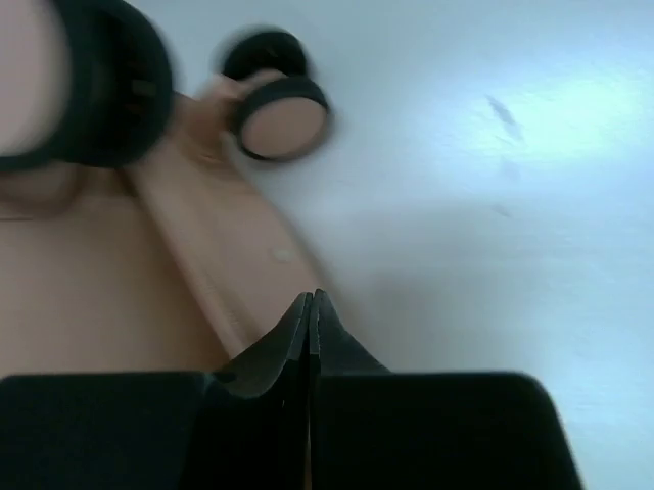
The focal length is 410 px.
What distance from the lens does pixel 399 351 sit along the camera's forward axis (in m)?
0.256

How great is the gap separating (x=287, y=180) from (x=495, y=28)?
0.143 m

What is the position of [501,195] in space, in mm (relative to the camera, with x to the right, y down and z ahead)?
(96, -29, 224)

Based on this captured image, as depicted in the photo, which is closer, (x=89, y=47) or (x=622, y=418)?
(x=89, y=47)

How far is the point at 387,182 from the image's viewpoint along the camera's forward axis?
24.0cm

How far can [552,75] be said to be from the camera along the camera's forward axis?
207mm

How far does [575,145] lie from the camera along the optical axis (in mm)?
210

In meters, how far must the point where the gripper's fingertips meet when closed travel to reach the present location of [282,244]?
0.086

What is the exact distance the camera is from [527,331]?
0.764 feet

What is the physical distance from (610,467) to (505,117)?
0.211 m

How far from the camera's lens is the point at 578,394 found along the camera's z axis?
23.2 centimetres

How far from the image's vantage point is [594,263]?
0.713ft

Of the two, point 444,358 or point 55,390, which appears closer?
point 55,390

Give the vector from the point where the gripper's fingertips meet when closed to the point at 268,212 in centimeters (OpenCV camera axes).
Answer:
(-3.0, -3.9, 8.3)

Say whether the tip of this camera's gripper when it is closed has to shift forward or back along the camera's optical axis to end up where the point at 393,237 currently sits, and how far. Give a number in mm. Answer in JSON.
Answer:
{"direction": "forward", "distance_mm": 96}

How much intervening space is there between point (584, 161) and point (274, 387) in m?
0.214

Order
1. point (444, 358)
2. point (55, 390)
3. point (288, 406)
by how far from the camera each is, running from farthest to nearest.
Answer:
point (444, 358)
point (288, 406)
point (55, 390)

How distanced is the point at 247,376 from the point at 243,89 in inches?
6.54

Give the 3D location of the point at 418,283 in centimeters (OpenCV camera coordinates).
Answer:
(5.4, 2.1, 24.5)

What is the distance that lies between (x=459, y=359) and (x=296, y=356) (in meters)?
0.186

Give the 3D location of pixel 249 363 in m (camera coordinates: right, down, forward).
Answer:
(-0.016, 0.024, 0.083)

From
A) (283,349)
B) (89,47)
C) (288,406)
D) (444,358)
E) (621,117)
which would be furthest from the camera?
(444,358)

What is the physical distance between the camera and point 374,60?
0.230 m

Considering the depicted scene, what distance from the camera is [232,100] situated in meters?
0.200

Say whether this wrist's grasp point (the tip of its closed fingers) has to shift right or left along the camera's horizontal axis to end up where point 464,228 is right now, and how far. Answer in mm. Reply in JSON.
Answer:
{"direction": "right", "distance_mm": 83}

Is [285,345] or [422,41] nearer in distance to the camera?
[285,345]
